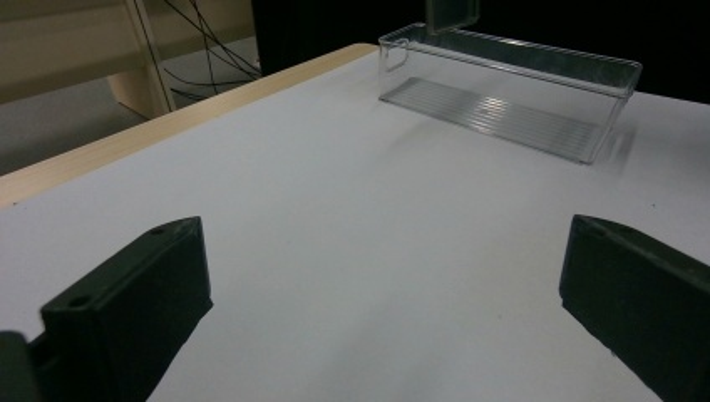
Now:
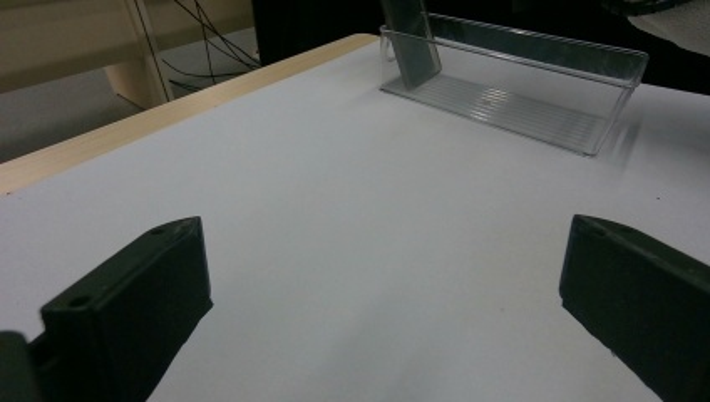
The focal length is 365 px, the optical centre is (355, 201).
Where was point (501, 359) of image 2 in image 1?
[499, 365]
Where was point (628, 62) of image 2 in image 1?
[622, 72]
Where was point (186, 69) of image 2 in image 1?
[188, 78]
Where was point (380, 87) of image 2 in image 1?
[380, 97]
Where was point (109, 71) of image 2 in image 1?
[111, 80]
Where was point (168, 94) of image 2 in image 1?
[170, 103]
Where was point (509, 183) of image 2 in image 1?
[507, 191]
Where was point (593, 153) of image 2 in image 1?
[589, 161]
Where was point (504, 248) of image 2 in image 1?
[502, 256]
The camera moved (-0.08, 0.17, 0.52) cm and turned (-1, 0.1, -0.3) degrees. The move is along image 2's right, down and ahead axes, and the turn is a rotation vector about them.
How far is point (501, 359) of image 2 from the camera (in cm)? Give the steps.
Match in image 1: (499, 365)
Lens distortion: small
Corrected for the turn = (499, 365) rotated by (1, -0.1, 0.3) degrees = (496, 358)
Disparity in x = 496 - 501 = -5 px, too small to triangulate
Depth ≈ 19.9 cm
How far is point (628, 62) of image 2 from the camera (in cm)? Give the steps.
Match in image 1: (622, 72)
Lens distortion: small
Corrected for the turn = (622, 72) rotated by (1, -0.1, 0.3) degrees = (623, 66)
Disparity in x = 623 - 628 = -5 px, too small to triangulate
Depth ≈ 35.3 cm
